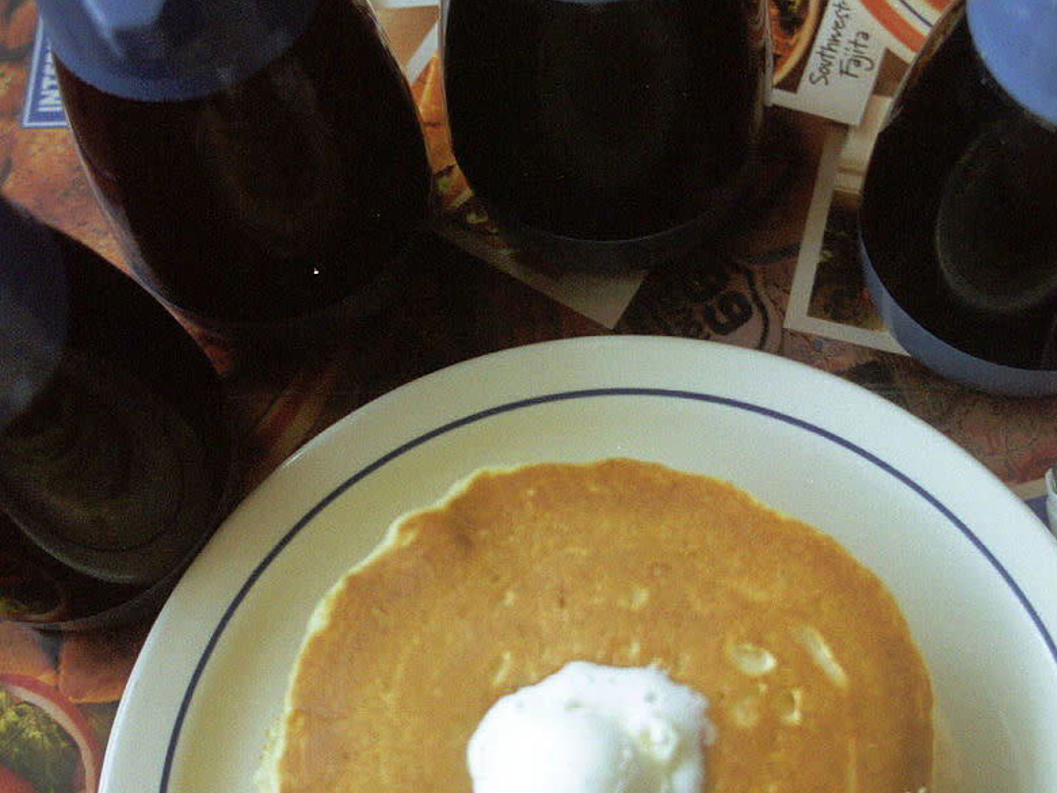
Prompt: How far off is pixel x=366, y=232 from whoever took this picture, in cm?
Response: roughly 45.1 cm

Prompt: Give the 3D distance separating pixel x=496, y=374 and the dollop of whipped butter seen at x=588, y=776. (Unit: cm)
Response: roughly 12.0 cm

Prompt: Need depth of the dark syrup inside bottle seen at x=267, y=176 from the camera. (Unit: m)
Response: roughly 0.416 m

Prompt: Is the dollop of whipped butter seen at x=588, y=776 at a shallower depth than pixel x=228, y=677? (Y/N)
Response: Y

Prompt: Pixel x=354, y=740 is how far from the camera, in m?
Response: roughly 0.411 m

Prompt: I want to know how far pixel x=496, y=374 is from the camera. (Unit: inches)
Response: roughly 18.2 in

